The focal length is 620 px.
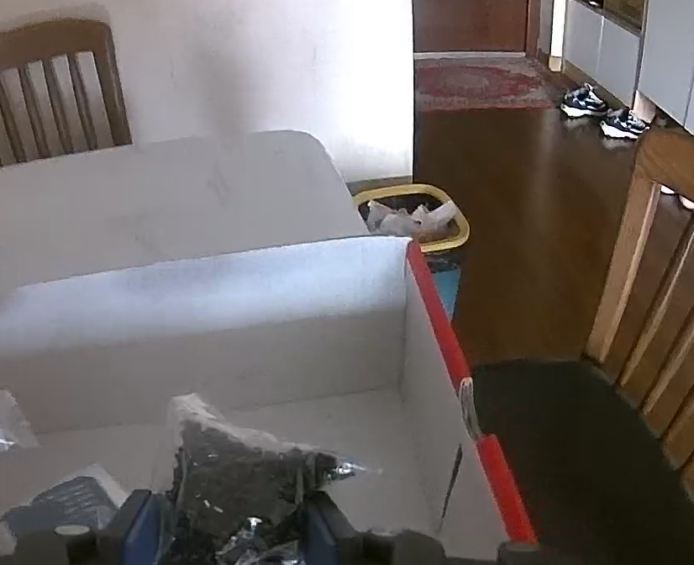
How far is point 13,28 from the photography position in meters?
1.01

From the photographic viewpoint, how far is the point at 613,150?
2.12 metres

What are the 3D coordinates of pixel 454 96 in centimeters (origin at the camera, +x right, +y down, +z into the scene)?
(44.5, -73.9, 240.6)

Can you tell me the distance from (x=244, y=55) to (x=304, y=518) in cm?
116.4

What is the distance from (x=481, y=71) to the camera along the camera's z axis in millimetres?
2602

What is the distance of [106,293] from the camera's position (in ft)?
0.91

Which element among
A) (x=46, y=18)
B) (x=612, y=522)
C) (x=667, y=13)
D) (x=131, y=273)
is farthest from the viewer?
(x=667, y=13)

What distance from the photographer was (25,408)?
1.001 feet

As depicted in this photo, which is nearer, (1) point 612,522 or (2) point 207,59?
(1) point 612,522

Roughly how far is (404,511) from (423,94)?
7.528 feet

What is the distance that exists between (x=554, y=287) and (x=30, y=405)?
1443mm

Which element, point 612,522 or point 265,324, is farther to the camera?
point 612,522

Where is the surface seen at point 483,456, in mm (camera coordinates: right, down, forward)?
(48, 58, 206)

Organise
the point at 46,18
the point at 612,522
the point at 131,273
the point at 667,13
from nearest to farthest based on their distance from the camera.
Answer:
the point at 131,273, the point at 612,522, the point at 46,18, the point at 667,13

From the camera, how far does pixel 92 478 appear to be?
0.826 feet

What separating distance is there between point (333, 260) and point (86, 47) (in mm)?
960

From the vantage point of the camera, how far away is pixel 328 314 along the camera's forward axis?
1.013 ft

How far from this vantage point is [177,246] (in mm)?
463

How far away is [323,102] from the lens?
1254 mm

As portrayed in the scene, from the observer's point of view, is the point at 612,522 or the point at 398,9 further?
the point at 398,9

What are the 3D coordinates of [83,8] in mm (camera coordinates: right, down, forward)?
(-465, -530, 1026)

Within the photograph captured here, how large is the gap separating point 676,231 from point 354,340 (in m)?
1.75

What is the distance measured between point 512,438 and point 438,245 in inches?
22.66
